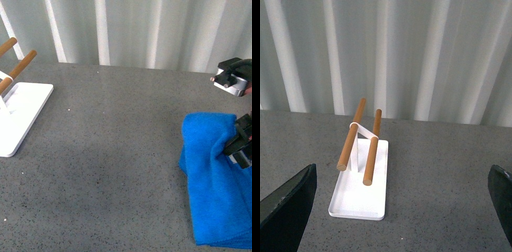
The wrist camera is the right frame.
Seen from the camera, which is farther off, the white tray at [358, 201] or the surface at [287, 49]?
The surface at [287, 49], by depth.
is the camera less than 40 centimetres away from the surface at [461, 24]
No.
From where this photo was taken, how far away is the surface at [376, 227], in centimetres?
Depth: 36.7 centimetres.
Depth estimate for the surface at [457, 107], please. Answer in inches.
The depth is 28.0 inches.
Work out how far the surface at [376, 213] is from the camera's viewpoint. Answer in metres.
It's roughly 0.392 metres from the lens.
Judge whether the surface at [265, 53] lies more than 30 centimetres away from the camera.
Yes.
